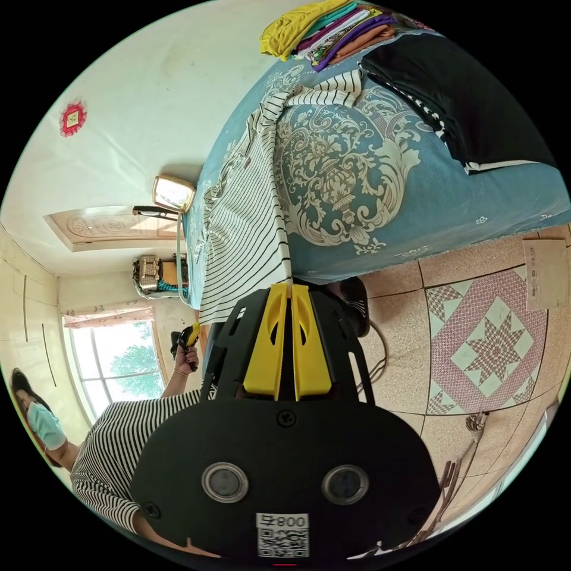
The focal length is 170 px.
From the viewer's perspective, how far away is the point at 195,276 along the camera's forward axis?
4.574 ft

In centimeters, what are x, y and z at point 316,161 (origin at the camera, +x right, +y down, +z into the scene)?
(7.1, -33.1, 35.1)

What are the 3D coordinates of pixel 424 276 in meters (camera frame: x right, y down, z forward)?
(0.728, -0.077, 0.719)

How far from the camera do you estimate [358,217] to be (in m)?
0.295

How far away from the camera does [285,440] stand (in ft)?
0.129

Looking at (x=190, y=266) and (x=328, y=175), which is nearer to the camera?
(x=328, y=175)

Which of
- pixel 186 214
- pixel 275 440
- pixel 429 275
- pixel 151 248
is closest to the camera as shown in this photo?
pixel 275 440

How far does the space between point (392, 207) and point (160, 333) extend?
494.9cm

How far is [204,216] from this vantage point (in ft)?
3.196

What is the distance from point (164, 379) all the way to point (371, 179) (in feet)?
17.482

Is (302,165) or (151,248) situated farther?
(151,248)

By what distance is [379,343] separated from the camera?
36.91 inches

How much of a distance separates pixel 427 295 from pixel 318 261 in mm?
733

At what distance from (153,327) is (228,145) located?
14.485ft

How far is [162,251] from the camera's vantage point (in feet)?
9.095

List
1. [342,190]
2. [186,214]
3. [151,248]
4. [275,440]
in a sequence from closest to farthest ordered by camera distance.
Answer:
[275,440], [342,190], [186,214], [151,248]

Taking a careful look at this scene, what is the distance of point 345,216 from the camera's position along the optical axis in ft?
1.025

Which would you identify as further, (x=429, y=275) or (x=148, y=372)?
(x=148, y=372)

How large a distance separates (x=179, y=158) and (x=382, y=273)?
1912 mm

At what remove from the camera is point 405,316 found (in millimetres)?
815

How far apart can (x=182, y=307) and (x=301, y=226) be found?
4.619 metres

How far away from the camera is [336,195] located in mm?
319

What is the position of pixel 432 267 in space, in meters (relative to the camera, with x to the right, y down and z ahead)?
(0.756, -0.122, 0.677)
